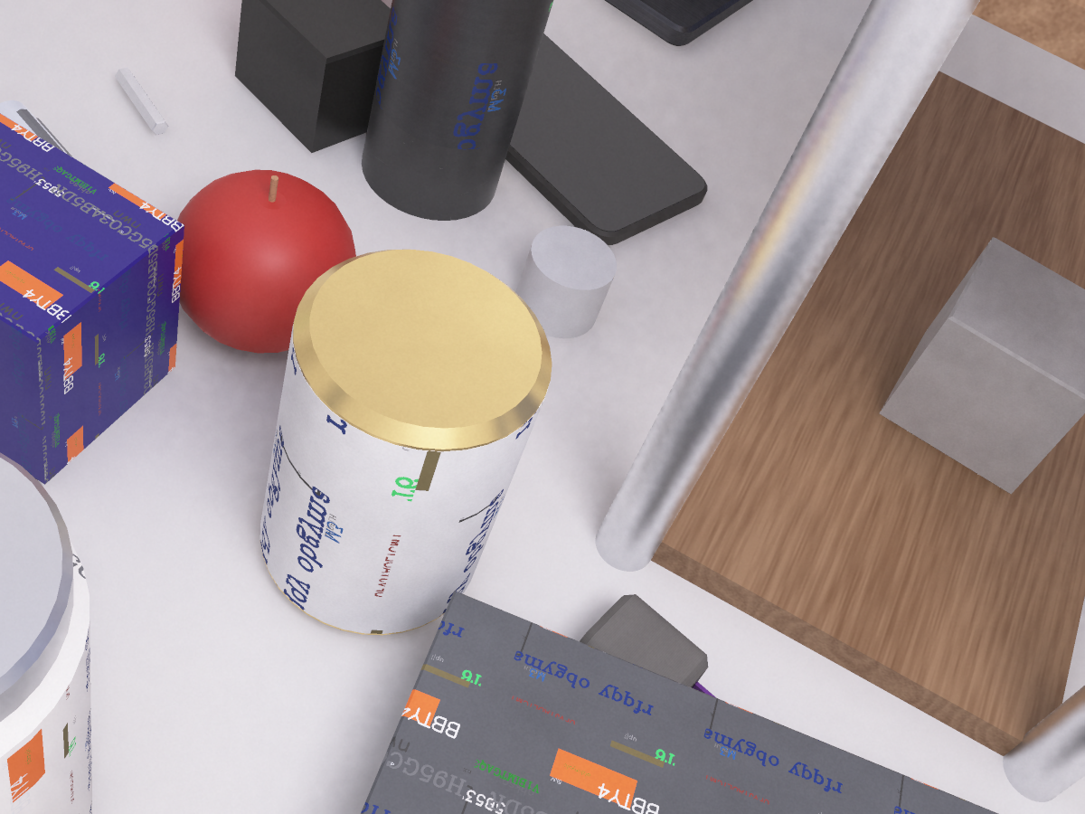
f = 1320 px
How far is the block at [998, 368] located from the can at [397, 436]? A rough figure will do. 26 cm
Does the can at [397, 436] sit beyond the 67 cm mark from the camera? Answer yes or no. No
distance from camera to the surface at [588, 86]? A rough figure will do. 63 cm
